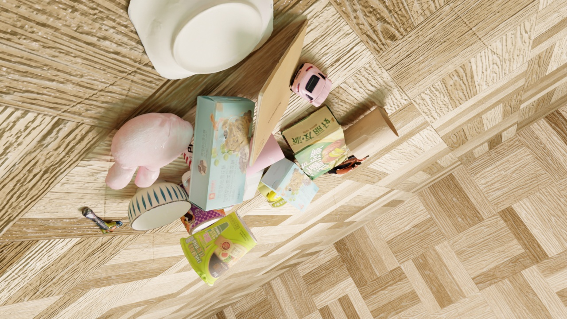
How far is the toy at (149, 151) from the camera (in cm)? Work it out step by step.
Edge pixels: (175, 114), (107, 185)
Physical span parallel to the image plane ≈ 14.8 cm
Apparent span = sqrt((175 - 107)^2 + (185 - 114)^2) = 98 px
Focal length ≈ 410 px
Distance from the camera = focal length * physical span / apparent span = 410 * 14.8 / 98 = 61.9 cm
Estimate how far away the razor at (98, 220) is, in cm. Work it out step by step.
Edge pixels: (81, 208), (121, 225)
Physical span parallel to the image plane ≈ 8.5 cm
Apparent span = sqrt((121 - 81)^2 + (225 - 208)^2) = 43 px
Distance from the camera = focal length * physical span / apparent span = 410 * 8.5 / 43 = 81.0 cm
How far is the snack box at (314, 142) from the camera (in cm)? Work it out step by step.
Edge pixels: (303, 118), (334, 167)
Physical span parallel to the image plane ≈ 13.2 cm
Apparent span = sqrt((334 - 303)^2 + (167 - 118)^2) = 58 px
Distance from the camera = focal length * physical span / apparent span = 410 * 13.2 / 58 = 93.3 cm
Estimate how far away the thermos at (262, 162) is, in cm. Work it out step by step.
Edge pixels: (185, 172), (278, 160)
Physical span parallel to the image plane ≈ 18.2 cm
Apparent span = sqrt((278 - 185)^2 + (172 - 160)^2) = 94 px
Distance from the camera = focal length * physical span / apparent span = 410 * 18.2 / 94 = 79.4 cm
